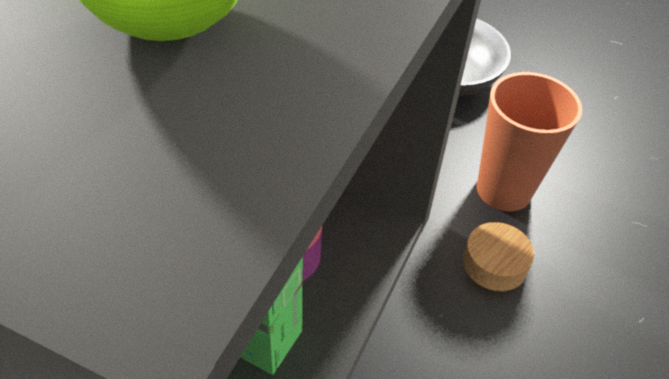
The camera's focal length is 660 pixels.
Nearer to camera: the surface at (165, 209), or the cup at (520, 146)?
A. the surface at (165, 209)
B. the cup at (520, 146)
A
Say how far the cylinder at (498, 256) is from the surface at (278, 335).
A. 95mm
B. 303mm
C. 205mm
D. 139mm
C
Camera distance of the surface at (156, 133)?
A. 265mm
B. 151mm
A
Compare the surface at (381, 177) with the surface at (278, 335): which one is closer to the camera?
A. the surface at (381, 177)
B. the surface at (278, 335)
B
Estimate depth: the cylinder at (498, 256).
A. 267mm
B. 548mm
B
Give an estimate of the distance between the surface at (165, 209) and the cup at (520, 146).
A. 368mm
B. 188mm
C. 96mm
A
